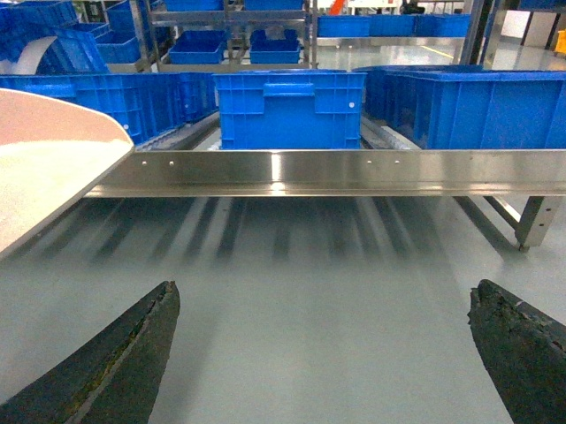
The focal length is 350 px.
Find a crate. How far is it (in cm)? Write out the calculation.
Location: (290, 109)
Edge pixels: (219, 110), (361, 108)
Span in pixels = sqrt((361 - 219)^2 + (110 - 108)^2) = 142 px
True span ≈ 29.5 cm
Distance = focal length * true span / span in pixels = 350 * 29.5 / 142 = 72.7 cm
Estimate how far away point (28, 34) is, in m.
1.139
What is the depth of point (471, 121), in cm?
71.6
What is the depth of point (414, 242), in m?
1.052
